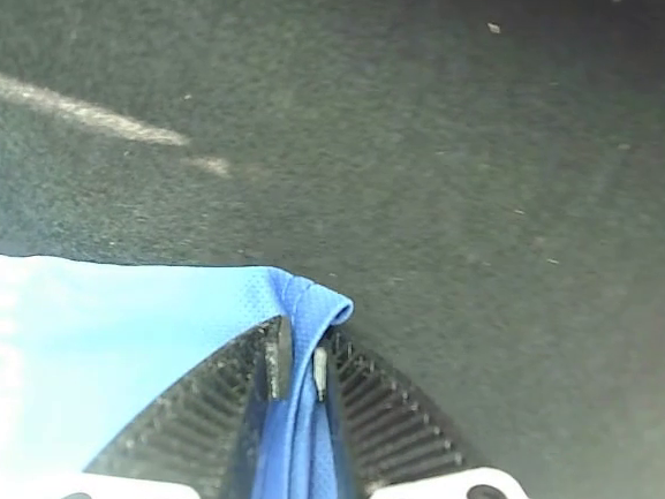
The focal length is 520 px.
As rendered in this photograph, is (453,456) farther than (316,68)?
No

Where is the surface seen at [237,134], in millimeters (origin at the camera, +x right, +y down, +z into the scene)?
(-28, -34, 152)

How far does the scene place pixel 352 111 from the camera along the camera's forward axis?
0.500 feet

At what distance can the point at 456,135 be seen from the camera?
0.505 ft

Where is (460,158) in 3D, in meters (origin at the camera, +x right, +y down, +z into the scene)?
(0.037, -0.027, 0.154)

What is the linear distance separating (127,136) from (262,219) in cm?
4.6

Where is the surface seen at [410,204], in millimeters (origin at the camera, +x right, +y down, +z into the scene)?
(23, -13, 155)

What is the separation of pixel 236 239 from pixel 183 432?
0.236 ft

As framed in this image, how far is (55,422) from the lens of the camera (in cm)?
13.4

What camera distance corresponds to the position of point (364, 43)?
0.15m

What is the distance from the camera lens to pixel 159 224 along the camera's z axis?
152 mm

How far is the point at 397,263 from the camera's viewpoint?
0.15 meters

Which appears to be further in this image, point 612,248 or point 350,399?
point 612,248

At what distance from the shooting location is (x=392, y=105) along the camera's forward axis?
0.501ft

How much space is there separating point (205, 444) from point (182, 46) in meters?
0.11

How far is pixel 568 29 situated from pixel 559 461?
12.7 centimetres

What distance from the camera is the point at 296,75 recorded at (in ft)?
0.50

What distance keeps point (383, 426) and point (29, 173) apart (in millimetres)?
125

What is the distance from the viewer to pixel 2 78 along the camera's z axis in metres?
0.15

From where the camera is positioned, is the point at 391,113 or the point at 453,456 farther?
the point at 391,113

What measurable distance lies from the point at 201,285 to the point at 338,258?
1.59 inches
